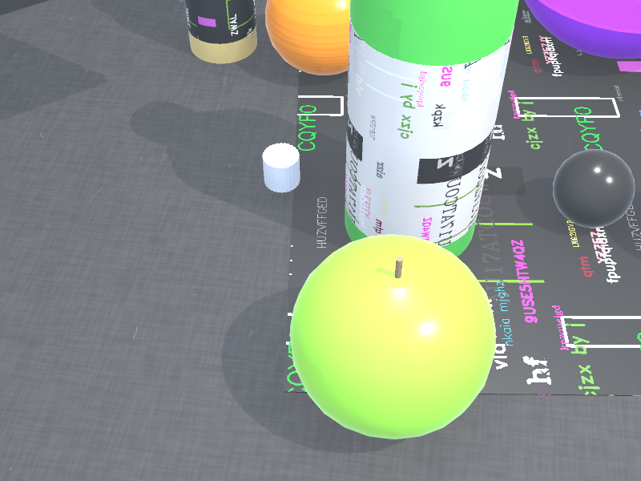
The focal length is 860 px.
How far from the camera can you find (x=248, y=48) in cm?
54.2

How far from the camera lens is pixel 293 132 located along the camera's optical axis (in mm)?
497

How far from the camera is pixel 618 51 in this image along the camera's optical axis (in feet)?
1.665

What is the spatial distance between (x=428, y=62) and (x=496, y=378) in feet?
0.479

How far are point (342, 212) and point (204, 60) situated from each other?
0.512ft

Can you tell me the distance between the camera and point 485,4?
32.0cm

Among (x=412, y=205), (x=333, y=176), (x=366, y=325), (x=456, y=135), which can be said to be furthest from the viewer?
(x=333, y=176)

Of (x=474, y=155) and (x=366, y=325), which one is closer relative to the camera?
(x=366, y=325)

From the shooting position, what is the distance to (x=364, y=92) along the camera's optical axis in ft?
1.187

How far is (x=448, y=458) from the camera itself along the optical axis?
1.185ft

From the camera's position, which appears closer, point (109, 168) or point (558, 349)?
point (558, 349)

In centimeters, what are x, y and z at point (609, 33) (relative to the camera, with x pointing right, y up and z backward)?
(16.5, 11.8, -49.1)

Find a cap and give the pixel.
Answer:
[281,167]

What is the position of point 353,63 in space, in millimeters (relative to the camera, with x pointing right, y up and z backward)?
(14, 74, -362)

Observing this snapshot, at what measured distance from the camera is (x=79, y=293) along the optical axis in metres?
0.420

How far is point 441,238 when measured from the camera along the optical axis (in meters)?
0.413

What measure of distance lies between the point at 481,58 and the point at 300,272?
145mm

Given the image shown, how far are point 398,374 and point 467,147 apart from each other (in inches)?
4.43
